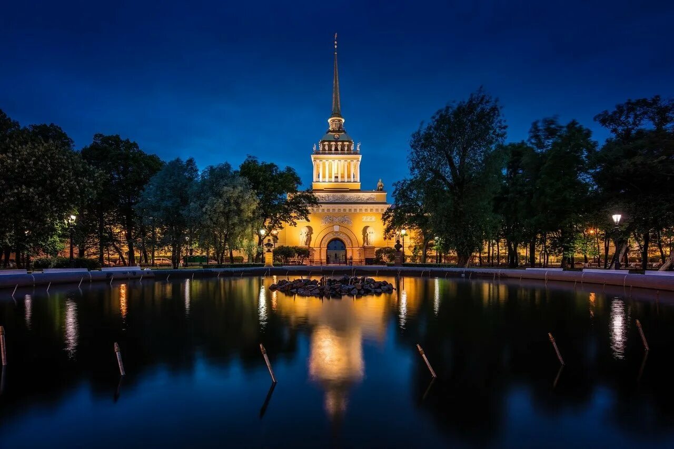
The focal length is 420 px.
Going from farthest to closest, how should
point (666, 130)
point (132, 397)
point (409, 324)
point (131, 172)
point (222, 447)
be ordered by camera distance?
point (131, 172), point (666, 130), point (409, 324), point (132, 397), point (222, 447)

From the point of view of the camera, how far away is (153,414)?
6.87m

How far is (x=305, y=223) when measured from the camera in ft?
201

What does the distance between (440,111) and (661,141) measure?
15427 mm

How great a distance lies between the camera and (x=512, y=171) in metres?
43.5

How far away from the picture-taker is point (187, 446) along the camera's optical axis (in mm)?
5871

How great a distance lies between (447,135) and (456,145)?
1091 millimetres

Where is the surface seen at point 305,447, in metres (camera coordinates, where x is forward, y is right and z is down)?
(5.84, -0.43, 3.07)

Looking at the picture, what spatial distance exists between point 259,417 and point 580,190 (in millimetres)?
34116

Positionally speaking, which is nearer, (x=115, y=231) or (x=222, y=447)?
(x=222, y=447)

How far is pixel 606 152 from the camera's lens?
29.7m

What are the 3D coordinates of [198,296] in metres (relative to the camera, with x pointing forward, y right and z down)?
(21.47, -7.02, 3.62)

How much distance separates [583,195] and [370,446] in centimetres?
3409

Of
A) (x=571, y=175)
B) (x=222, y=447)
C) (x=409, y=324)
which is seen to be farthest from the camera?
(x=571, y=175)

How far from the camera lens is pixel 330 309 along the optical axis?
55.9 ft

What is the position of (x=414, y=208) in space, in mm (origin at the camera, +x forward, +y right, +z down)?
(41875, 7612, -1611)

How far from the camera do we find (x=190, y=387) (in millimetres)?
8094

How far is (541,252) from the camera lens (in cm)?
5019

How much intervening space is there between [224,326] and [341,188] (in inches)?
2112

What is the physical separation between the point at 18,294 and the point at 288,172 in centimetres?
3209

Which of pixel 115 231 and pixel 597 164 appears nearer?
pixel 597 164

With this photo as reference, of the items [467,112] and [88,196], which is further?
[467,112]

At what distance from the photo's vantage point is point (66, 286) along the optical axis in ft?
85.6
